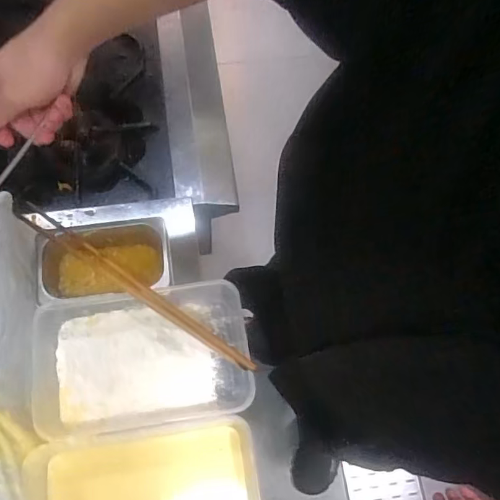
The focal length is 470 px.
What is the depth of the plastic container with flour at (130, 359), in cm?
60.0
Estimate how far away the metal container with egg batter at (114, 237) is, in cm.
63.5
